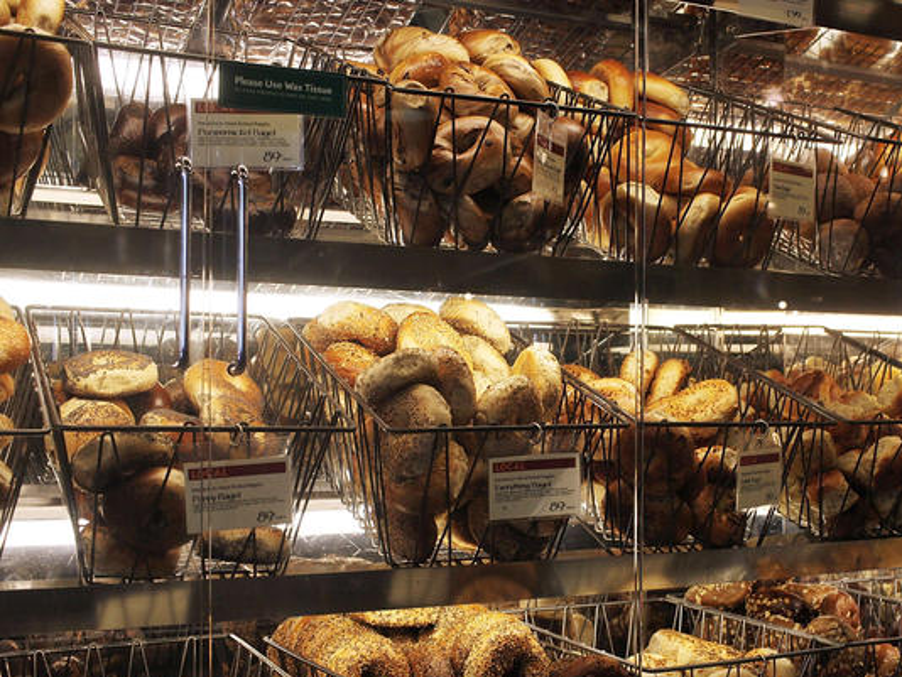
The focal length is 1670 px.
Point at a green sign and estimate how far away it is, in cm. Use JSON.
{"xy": [281, 90], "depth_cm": 159.5}
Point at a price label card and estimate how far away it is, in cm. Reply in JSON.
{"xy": [244, 137], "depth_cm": 158.7}
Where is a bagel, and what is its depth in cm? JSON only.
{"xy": [416, 44], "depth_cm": 180.6}
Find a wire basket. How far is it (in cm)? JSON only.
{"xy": [468, 470], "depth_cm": 168.7}
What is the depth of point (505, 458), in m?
1.69
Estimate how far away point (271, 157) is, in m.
1.59
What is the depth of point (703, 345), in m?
1.98
